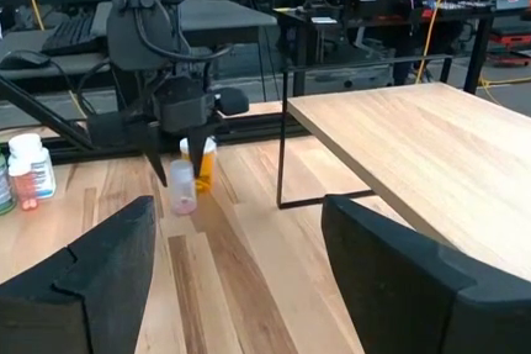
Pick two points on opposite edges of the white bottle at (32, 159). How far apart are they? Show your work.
Actual span ≈ 8.9 cm
Endpoints: (18, 136), (53, 194)
Span in pixels = √((53 − 18)² + (194 − 136)²) = 68 px
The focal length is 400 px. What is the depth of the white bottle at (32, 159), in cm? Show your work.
Depth = focal length × actual span / span in pixels = 400 × 8.9 / 68 = 52.4 cm
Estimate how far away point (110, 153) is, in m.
0.637
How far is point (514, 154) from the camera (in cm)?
30.3
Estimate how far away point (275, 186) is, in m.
0.545
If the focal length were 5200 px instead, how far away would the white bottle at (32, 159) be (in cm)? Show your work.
Depth = focal length × actual span / span in pixels = 5200 × 8.9 / 68 = 680.6 cm
